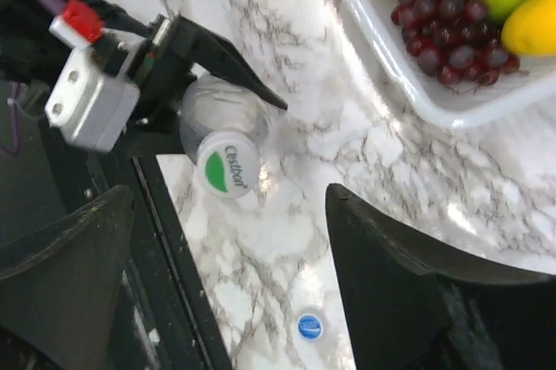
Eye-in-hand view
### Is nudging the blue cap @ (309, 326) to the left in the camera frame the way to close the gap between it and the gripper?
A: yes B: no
A: yes

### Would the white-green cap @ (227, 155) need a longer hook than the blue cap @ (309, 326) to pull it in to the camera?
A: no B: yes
A: no

